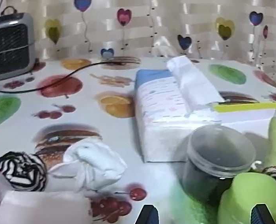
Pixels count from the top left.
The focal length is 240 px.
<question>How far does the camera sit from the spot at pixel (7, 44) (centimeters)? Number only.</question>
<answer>44.7</answer>
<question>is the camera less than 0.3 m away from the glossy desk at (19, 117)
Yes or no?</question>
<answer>No</answer>
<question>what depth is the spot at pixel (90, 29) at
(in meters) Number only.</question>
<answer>0.626</answer>
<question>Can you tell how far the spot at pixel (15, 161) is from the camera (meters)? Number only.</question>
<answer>0.245</answer>
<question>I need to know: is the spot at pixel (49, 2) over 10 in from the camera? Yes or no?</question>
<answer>Yes</answer>
